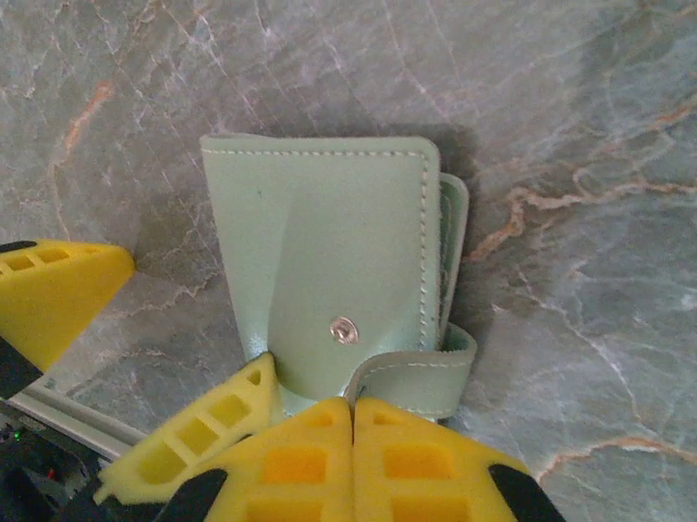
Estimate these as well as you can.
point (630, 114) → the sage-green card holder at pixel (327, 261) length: 7 centimetres
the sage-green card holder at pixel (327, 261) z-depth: 11 centimetres
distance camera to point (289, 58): 12 centimetres
